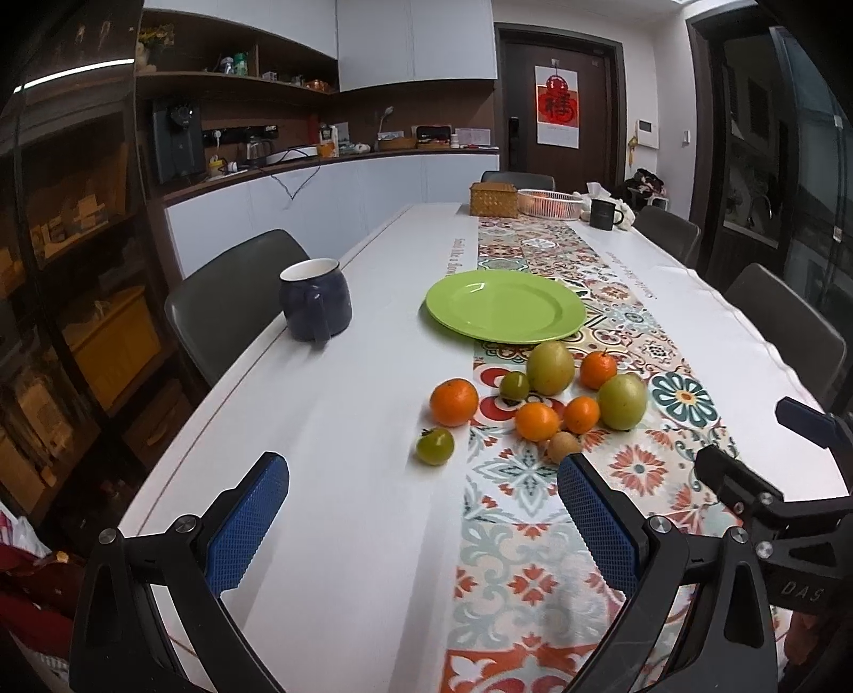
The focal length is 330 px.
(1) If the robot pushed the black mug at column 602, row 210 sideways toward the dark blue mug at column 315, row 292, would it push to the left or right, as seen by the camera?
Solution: Left.
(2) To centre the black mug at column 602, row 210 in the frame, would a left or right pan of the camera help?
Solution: Right.
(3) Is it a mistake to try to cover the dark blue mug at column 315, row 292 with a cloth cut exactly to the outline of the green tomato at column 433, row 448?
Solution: Yes.
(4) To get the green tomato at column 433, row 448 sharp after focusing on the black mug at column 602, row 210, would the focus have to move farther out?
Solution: No.
